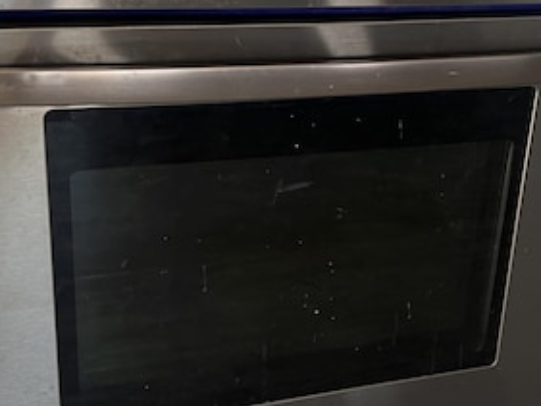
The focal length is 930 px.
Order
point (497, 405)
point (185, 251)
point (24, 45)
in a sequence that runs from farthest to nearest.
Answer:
point (497, 405) → point (185, 251) → point (24, 45)

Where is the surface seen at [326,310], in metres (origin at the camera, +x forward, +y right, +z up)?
(1.03, 0.06, -0.12)

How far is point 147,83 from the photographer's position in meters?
0.82

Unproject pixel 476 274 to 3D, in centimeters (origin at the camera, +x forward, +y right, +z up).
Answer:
(106, 24, -8)

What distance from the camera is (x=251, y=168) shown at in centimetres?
91

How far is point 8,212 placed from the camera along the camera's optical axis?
2.80ft

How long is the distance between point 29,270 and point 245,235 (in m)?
0.21

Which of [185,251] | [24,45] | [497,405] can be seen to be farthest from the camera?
[497,405]

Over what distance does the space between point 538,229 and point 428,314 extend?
6.2 inches

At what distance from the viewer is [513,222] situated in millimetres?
1039

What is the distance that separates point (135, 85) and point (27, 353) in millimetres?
290

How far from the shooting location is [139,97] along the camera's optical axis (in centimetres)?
82

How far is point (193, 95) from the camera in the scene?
0.83 meters

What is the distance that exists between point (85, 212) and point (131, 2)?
0.67 ft

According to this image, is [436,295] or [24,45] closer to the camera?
[24,45]

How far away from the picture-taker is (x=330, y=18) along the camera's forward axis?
876mm

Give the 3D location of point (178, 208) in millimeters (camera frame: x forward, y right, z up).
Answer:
(911, -89, -5)

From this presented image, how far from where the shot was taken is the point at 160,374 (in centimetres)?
99

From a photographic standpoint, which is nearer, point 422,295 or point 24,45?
point 24,45

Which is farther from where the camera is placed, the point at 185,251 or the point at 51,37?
the point at 185,251

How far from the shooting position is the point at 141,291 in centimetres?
94

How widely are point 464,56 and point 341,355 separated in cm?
37

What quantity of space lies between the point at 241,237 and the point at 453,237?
25cm
